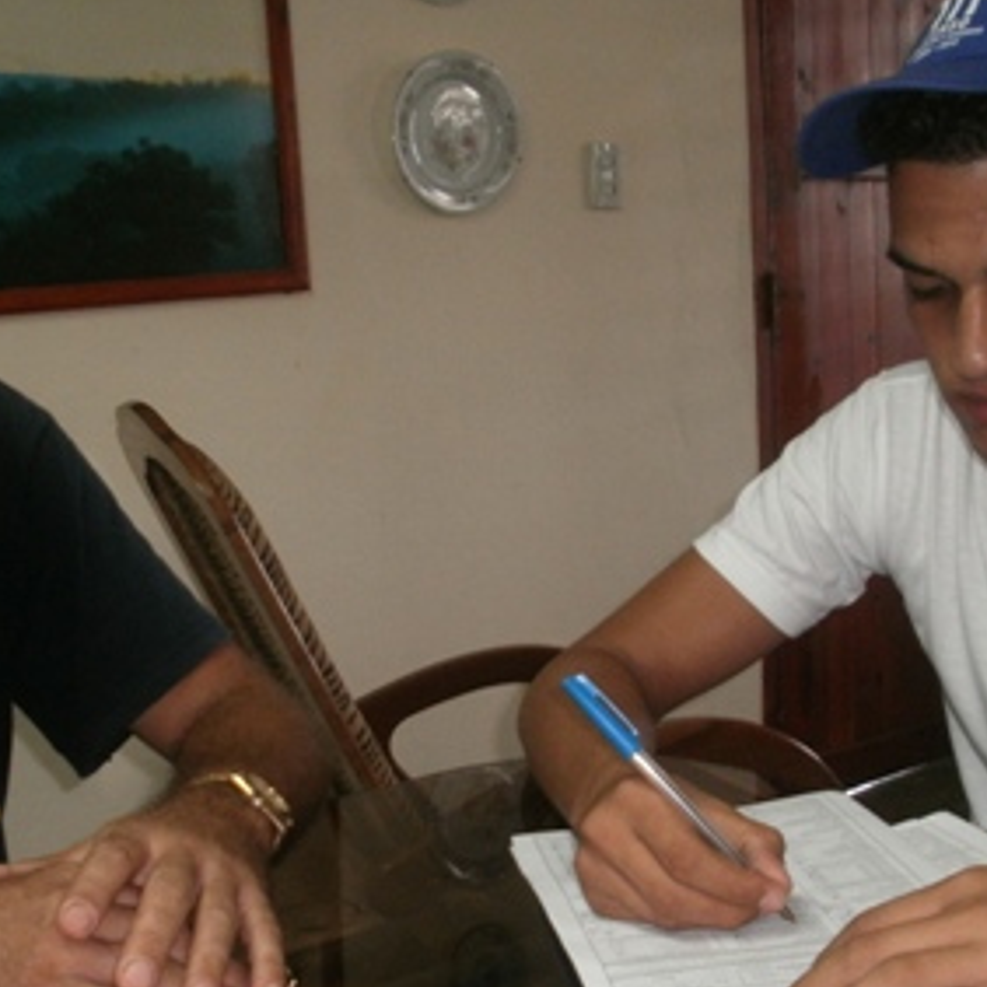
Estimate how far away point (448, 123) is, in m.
2.70
